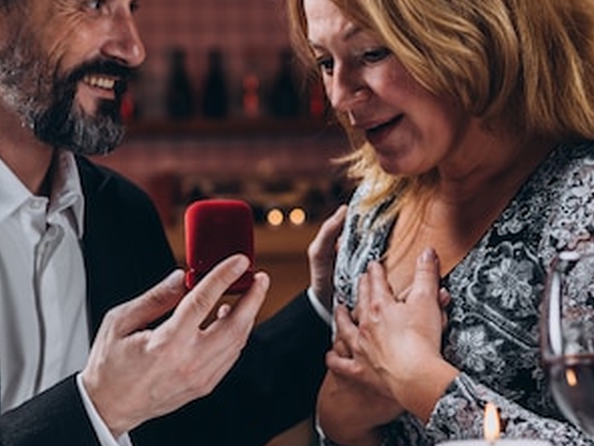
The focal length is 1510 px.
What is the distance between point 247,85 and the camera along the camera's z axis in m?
5.68

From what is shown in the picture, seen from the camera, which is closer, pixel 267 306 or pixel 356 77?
pixel 356 77

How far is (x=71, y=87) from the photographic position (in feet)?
6.33

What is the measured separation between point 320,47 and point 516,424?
0.54 m

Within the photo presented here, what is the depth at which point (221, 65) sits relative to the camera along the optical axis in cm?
565

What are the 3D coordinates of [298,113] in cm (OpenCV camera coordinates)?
(0, -42, 576)

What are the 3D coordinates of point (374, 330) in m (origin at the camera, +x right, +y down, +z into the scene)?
(0.08, 0.11, 1.57)

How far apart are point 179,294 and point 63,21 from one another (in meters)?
0.67

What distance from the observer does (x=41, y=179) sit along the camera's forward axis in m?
1.98

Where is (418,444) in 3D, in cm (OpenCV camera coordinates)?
(14, 25, 169)

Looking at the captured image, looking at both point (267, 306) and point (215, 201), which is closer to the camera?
point (215, 201)

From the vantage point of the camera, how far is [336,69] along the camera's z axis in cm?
171

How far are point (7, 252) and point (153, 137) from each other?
149 inches

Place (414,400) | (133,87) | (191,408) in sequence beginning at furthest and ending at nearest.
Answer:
(133,87), (191,408), (414,400)

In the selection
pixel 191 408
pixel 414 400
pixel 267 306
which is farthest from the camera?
pixel 267 306

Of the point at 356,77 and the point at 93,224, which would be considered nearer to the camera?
the point at 356,77

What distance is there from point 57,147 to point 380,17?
0.52 metres

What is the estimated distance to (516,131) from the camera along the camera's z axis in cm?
174

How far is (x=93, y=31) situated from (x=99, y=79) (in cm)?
6

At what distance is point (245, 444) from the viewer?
1.91 metres

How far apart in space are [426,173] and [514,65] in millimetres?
242

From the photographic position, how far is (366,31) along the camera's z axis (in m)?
1.68

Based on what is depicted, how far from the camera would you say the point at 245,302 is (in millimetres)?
1456
